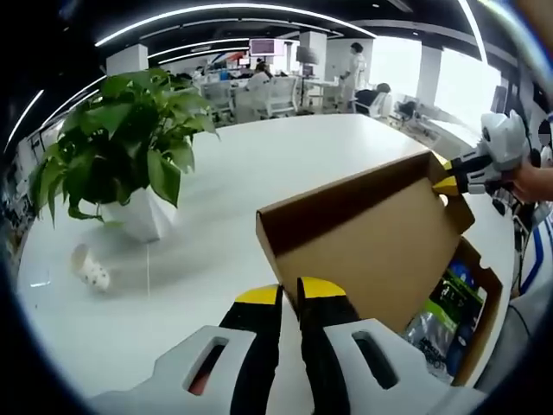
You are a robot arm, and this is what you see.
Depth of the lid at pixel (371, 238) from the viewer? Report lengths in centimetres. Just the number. 15.7
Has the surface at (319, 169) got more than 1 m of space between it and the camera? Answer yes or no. no
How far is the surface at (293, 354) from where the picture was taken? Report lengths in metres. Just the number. 0.170
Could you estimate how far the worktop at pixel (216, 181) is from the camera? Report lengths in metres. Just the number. 0.441
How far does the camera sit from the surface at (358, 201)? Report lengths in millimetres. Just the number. 172
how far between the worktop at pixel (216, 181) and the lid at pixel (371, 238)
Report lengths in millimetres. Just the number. 391
